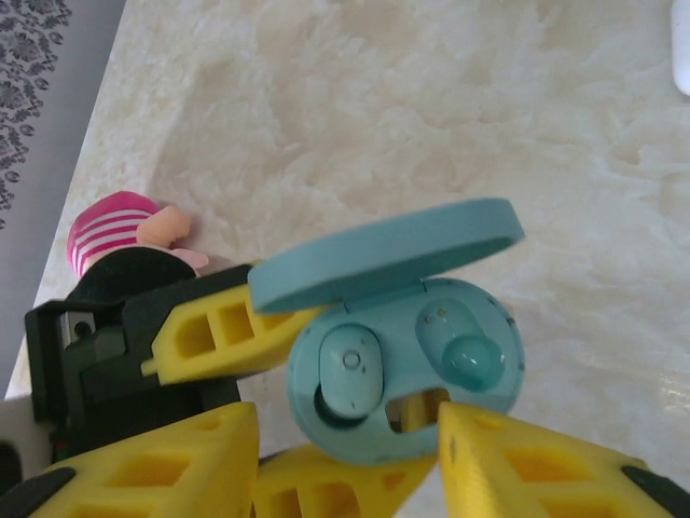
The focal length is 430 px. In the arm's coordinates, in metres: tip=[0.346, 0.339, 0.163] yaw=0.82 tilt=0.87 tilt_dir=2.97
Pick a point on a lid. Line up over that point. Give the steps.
Lid: at (350, 264)
Where the gripper would land: (360, 421)
Offset right in the image ~ 0.016 m (measured in the arm's xy plane; from this camera angle, the point appears left of the landing spot)
Offset up in the image ~ 0.030 m
Image right, in the arm's axes = (cos(yaw), sin(yaw)) = (cos(0.82), sin(0.82)) = (0.682, 0.731)
Image up, in the arm's axes = (-sin(yaw), cos(yaw)) = (-0.731, 0.682)
Move = offset right * image right + offset up * image up = 0.016 * (0.682, 0.731) + 0.030 * (-0.731, 0.682) = (-0.011, 0.032) m
New position = tip + move = (0.346, 0.339) + (-0.011, 0.032) = (0.335, 0.371) m
Length of the move = sqrt((-0.011)**2 + 0.032**2) = 0.034 m
Lined up already (within 0.02 m)? 0.034 >= 0.02, so no
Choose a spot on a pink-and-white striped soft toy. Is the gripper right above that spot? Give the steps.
Pink-and-white striped soft toy: at (125, 220)
Where the gripper would land: (360, 421)
Offset right in the image ~ -0.270 m
Offset up in the image ~ 0.128 m
Image right, in the arm's axes = (cos(yaw), sin(yaw)) = (cos(0.82), sin(0.82)) = (0.682, 0.731)
Image up, in the arm's axes = (-sin(yaw), cos(yaw)) = (-0.731, 0.682)
Move = offset right * image right + offset up * image up = -0.270 * (0.682, 0.731) + 0.128 * (-0.731, 0.682) = (-0.278, -0.110) m
New position = tip + move = (0.346, 0.339) + (-0.278, -0.110) = (0.068, 0.229) m
Length of the move = sqrt((-0.278)**2 + (-0.110)**2) = 0.299 m
Lined up (within 0.02 m)? 0.299 >= 0.02, so no
